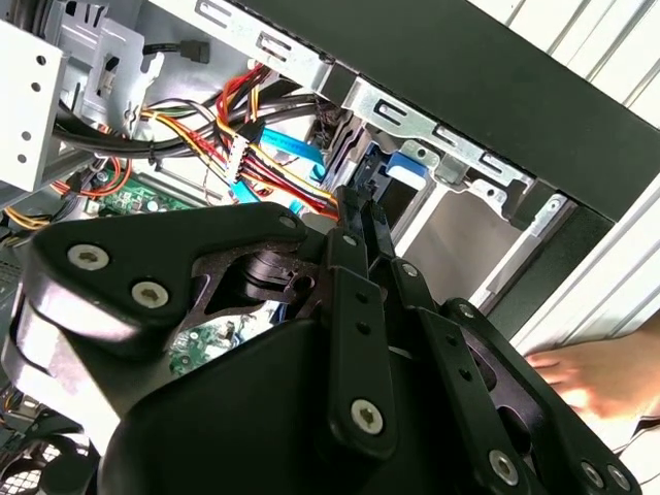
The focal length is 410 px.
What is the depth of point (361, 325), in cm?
8.6
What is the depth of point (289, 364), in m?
0.08
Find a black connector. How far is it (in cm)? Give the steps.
Position in the image: (196, 51)
Opposite edges: (179, 52), (209, 52)
Size in pixels = 209 - 179 = 30 px
Actual size ~ 2.1 cm
Distance = focal length * actual size / size in pixels = 410 * 2.1 / 30 = 28.7 cm
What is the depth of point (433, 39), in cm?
13.4
